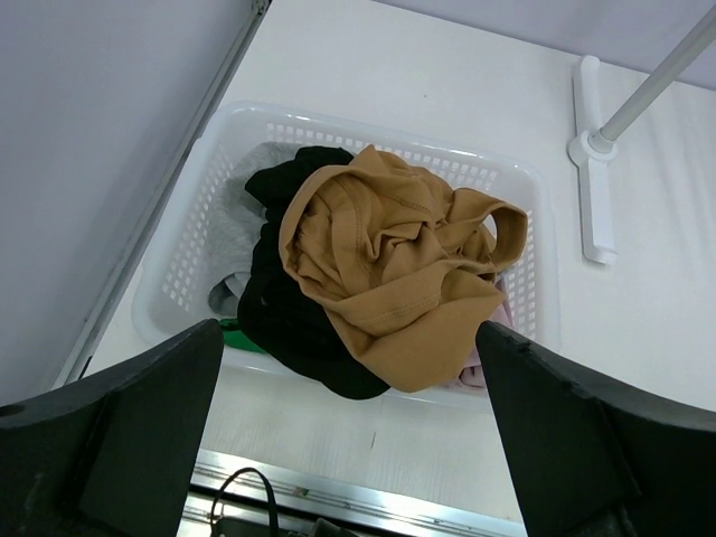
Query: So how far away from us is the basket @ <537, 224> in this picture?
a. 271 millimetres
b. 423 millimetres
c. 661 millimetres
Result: b
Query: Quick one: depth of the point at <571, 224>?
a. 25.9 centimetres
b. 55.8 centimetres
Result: b
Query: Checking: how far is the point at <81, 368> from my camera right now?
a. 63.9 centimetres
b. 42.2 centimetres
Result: b
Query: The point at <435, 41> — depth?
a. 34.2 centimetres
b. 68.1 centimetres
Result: b
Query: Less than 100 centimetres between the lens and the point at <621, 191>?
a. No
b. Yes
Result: b
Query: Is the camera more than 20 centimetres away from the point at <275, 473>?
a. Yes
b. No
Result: a
